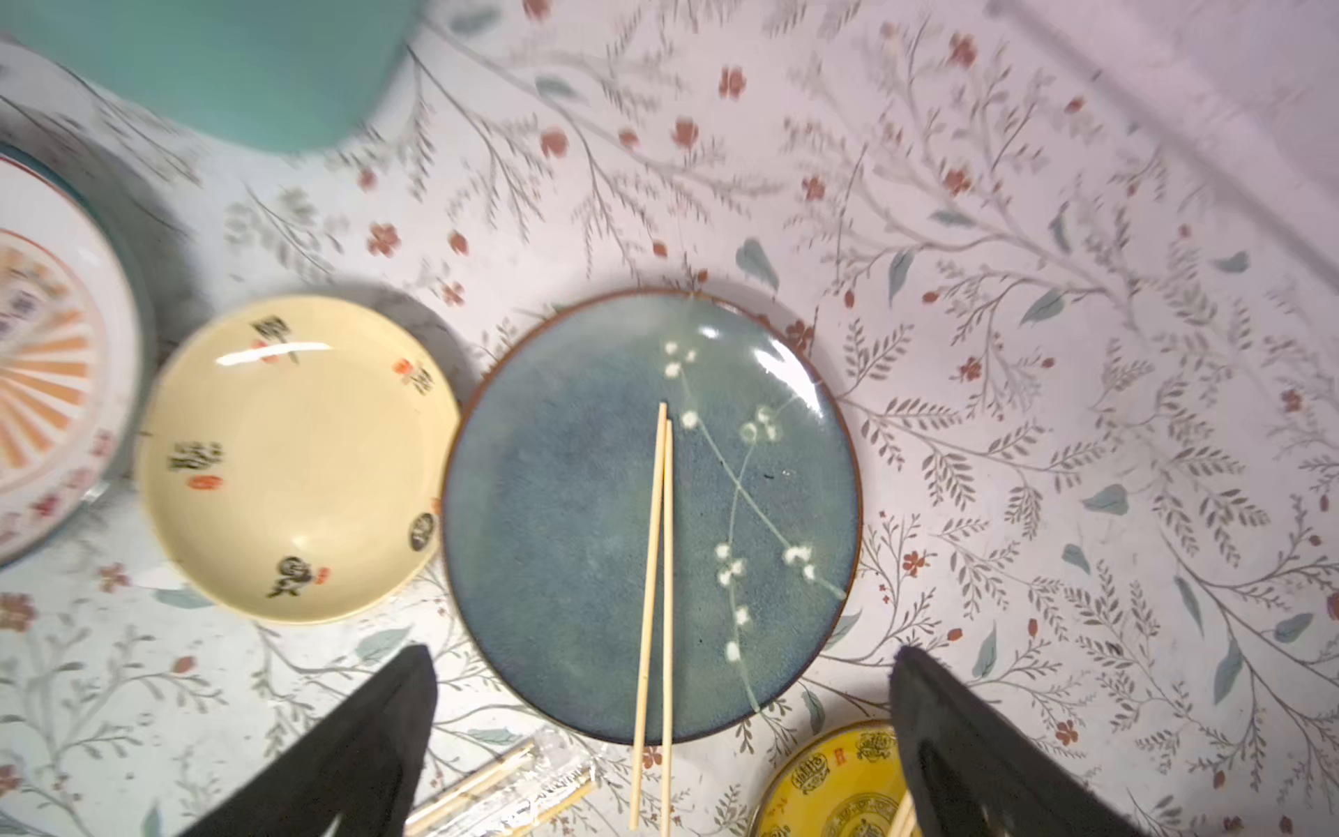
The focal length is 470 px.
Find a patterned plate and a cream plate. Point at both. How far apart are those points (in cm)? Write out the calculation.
Patterned plate: pixel (546, 501), depth ~ 25.0 cm
Cream plate: pixel (304, 416), depth ~ 24.6 cm
Gap across the image ~ 13.4 cm
Depth gap = 25.0 - 24.6 = 0.4 cm
Total distance = sqrt(gap across the image**2 + depth gap**2) = sqrt(13.4**2 + 0.4**2) = 13.4 cm
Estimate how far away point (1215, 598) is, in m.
0.298
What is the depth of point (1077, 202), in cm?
29.7
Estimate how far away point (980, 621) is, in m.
0.283
